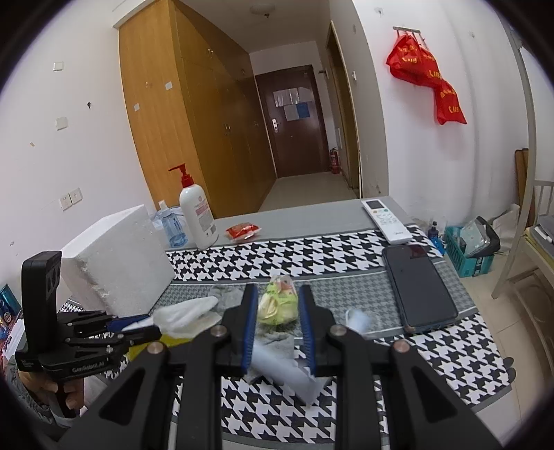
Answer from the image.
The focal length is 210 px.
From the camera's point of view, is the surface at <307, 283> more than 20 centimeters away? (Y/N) Y
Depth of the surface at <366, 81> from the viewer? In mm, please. 1046 millimeters
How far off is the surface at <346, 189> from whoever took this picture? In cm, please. 274.9 centimeters
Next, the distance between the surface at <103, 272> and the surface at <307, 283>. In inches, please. 12.2 inches
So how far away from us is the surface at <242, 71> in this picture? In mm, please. 2446 millimeters
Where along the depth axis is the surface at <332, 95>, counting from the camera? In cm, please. 257.5 centimeters
